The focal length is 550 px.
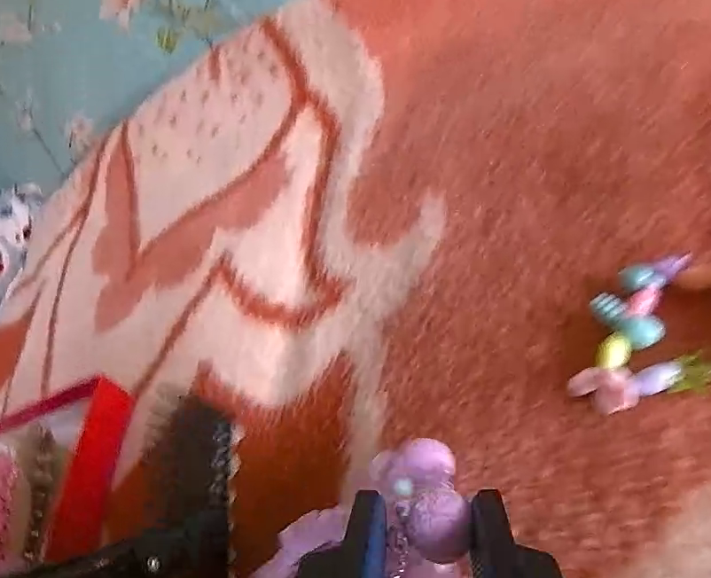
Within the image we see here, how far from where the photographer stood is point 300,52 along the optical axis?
1.228ft

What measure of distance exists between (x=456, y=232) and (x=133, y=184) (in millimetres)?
360

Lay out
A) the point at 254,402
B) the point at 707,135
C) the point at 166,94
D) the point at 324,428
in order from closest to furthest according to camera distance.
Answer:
the point at 707,135 < the point at 324,428 < the point at 254,402 < the point at 166,94

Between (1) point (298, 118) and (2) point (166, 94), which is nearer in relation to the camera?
(1) point (298, 118)

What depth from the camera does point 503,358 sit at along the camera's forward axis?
0.174 meters

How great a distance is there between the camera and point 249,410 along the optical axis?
260 mm

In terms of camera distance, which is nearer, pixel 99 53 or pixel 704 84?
pixel 704 84

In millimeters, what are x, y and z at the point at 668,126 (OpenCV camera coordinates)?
(116, -66, 178)

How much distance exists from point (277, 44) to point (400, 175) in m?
0.180

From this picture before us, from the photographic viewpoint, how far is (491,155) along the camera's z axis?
242 millimetres

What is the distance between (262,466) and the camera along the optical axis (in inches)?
9.16

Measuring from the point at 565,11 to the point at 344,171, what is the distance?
160 millimetres

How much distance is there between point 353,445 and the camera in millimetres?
202

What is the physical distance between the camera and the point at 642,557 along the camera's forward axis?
0.337ft

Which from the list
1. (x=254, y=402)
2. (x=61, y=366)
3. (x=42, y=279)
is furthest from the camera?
(x=42, y=279)

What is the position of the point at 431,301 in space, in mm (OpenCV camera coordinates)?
(31, 5, 220)

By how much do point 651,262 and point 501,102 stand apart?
0.441 ft

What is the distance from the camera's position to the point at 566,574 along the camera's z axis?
113 millimetres

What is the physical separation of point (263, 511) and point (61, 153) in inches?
21.23

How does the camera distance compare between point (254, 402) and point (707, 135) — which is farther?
point (254, 402)

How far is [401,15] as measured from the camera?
0.334 m

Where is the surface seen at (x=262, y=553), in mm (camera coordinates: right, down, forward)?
(-39, 103, 196)

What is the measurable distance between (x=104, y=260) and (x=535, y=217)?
0.378 metres
